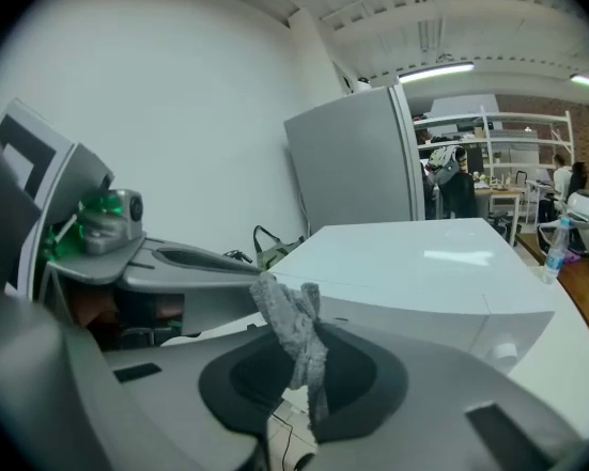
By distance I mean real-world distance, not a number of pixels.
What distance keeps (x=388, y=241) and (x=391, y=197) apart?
421mm

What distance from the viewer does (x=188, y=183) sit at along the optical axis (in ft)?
1.74

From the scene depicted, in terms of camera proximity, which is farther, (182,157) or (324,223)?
(324,223)

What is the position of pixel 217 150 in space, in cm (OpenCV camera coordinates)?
(-32.9, -36.2, 61.3)

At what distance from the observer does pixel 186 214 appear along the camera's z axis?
20.66 inches

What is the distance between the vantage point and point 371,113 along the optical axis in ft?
1.73

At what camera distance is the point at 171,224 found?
48.5cm

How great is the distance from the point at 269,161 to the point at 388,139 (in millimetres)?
582

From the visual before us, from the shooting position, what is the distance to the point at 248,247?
0.69m

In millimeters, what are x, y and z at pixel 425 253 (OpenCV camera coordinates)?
(249, 34, 250)

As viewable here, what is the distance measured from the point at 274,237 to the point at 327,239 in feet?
1.33

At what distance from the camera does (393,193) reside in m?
0.63

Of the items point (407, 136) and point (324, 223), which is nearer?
point (407, 136)

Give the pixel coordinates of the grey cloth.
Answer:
(289,316)

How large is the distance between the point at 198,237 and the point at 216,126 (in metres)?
0.49

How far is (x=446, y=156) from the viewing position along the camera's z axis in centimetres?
93.7

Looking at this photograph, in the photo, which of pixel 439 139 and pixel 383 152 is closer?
pixel 383 152

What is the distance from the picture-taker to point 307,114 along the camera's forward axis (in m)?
0.65
